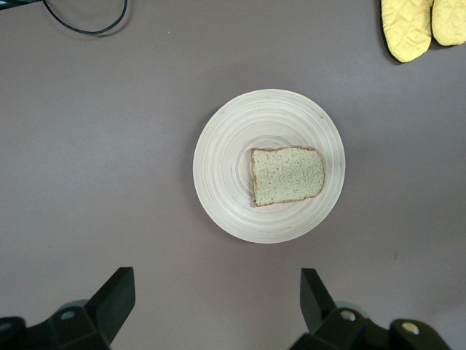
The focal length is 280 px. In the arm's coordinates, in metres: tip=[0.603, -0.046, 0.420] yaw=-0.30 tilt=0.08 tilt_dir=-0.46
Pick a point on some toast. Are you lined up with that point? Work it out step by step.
Toast: pixel (287, 176)
Spot straight below the gripper: (214, 190)
Error right in the picture ≈ 0.145 m
Error up in the picture ≈ 0.024 m
Picture right, in the arm's axes = (cos(yaw), sin(yaw)) = (cos(-0.30), sin(-0.30)) = (0.955, -0.296)
Picture up, in the arm's axes = (-sin(yaw), cos(yaw)) = (0.296, 0.955)
Move = error right × picture right + error up × picture up = 0.145 × (0.955, -0.296) + 0.024 × (0.296, 0.955) = (0.146, -0.020) m
Goal = tip + move = (0.603, -0.046) + (0.146, -0.020) = (0.749, -0.066) m
Length of the move = √(0.146² + (-0.020)²) = 0.147 m
Lined up (within 0.02 m)? 0.147 ≥ 0.02, so no
